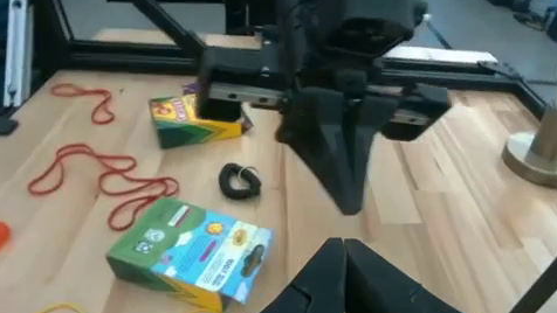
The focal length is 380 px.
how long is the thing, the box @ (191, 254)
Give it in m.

0.112 m

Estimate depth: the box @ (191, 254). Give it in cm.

29.3 cm

